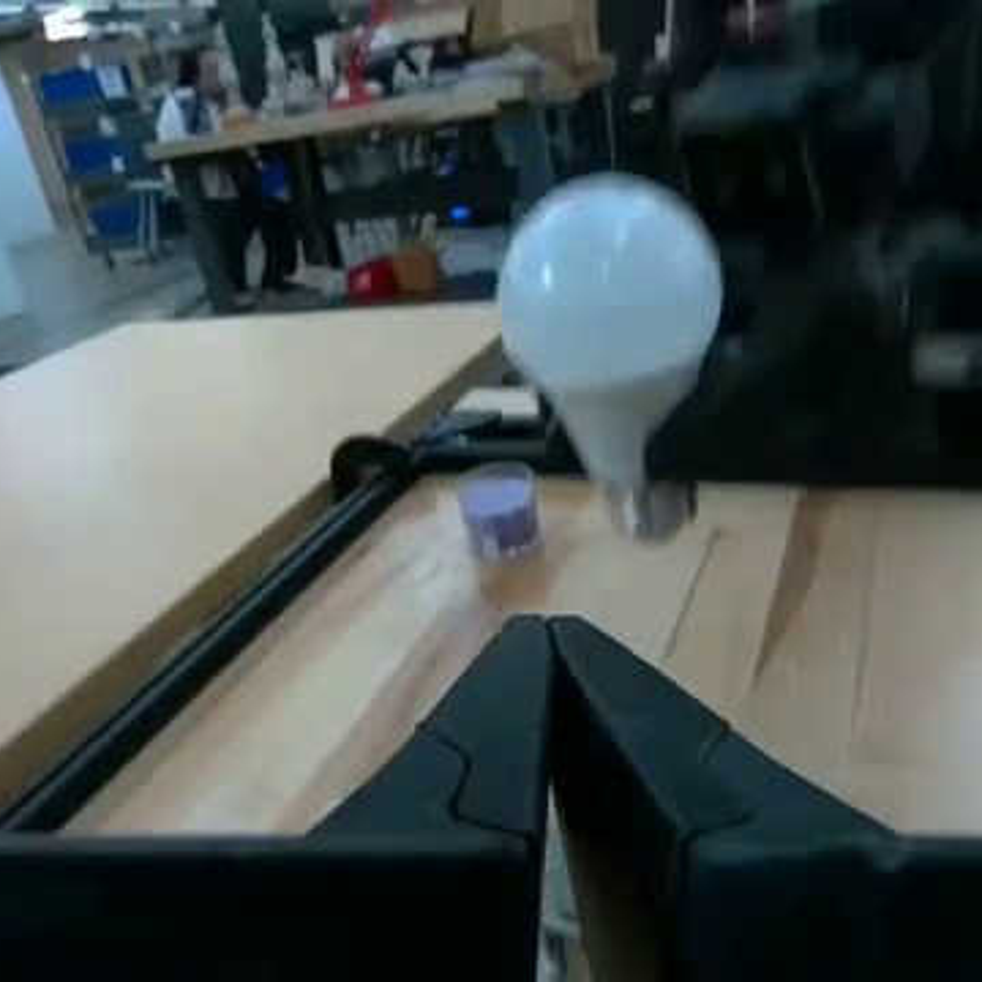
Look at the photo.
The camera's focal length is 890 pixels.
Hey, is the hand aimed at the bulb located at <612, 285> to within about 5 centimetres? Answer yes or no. yes
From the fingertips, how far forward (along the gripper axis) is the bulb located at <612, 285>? Still 12.1 centimetres.
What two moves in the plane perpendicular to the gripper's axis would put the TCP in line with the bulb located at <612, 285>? You'd move 2.5 centimetres to the right and 3.1 centimetres up.
